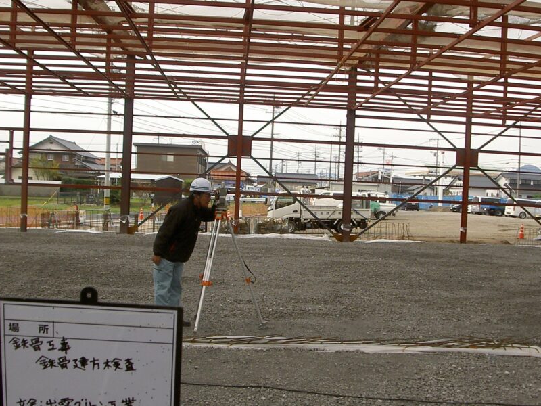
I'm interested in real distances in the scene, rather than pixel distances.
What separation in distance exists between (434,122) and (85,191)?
75.2 ft

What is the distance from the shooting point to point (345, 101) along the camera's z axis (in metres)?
15.1

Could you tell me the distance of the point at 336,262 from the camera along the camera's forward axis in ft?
34.1

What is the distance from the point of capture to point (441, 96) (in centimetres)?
1335

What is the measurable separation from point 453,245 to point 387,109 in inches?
179

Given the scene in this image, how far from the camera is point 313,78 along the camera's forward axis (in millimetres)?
12657

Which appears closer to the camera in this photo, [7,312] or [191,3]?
[7,312]

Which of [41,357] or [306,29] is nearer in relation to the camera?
[41,357]

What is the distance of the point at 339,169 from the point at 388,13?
1009 cm

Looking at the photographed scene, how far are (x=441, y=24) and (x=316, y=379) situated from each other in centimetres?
768

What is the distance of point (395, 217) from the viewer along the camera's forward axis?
119 ft

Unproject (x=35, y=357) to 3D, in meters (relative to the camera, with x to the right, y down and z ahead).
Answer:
(-0.99, 0.65, 2.17)

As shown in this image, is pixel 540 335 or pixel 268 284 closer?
pixel 540 335

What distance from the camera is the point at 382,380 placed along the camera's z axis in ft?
13.7

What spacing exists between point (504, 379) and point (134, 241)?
10152 mm

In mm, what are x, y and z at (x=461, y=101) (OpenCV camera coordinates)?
(5740, -3057, 14956)

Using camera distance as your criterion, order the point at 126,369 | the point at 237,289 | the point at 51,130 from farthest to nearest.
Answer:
the point at 51,130, the point at 237,289, the point at 126,369

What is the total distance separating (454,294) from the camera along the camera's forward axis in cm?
807

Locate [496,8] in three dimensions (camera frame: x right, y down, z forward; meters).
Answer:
(3.64, -3.13, 7.99)

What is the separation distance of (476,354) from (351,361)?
48.7 inches

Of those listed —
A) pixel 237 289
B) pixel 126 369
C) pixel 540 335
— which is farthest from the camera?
pixel 237 289

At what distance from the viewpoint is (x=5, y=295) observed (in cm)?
723

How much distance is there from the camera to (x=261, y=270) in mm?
9465
